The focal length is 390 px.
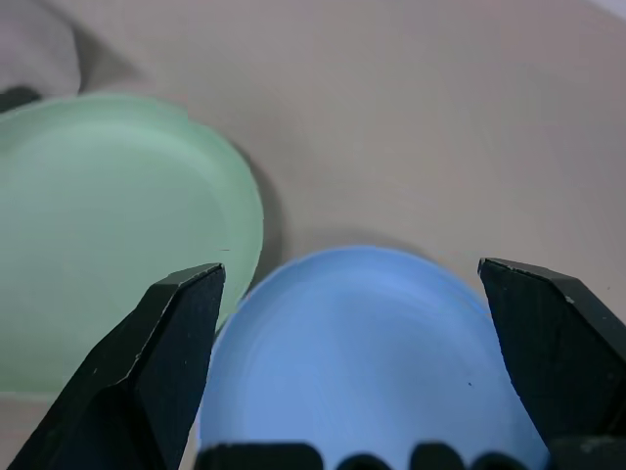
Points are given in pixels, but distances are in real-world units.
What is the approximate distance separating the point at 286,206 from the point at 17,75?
0.202 m

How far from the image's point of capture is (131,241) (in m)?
0.227

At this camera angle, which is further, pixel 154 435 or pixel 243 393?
pixel 243 393

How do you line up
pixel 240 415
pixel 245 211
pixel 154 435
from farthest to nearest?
pixel 245 211 → pixel 240 415 → pixel 154 435

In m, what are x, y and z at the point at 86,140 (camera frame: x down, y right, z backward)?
(-0.063, -0.144, -0.252)

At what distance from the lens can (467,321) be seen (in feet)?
0.791

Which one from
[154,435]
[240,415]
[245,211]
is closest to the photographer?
[154,435]

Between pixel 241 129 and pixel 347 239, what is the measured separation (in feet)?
0.376

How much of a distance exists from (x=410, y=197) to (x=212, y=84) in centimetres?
17.5

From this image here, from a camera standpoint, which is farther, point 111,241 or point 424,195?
point 424,195

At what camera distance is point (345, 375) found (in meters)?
0.220

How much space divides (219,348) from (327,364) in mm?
61

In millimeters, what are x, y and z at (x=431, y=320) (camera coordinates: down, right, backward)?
(53, 78, -241)

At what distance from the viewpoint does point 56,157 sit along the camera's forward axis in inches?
9.57

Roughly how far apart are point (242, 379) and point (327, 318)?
0.059 m

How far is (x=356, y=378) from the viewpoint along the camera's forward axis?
0.724 ft

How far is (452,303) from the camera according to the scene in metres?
0.244

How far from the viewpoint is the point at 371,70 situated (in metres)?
0.346

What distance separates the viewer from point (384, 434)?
0.210 meters

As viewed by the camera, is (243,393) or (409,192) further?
(409,192)

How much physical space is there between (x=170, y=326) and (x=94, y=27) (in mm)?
329

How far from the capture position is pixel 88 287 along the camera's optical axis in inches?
8.30

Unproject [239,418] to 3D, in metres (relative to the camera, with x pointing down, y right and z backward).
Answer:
(0.094, -0.035, -0.199)
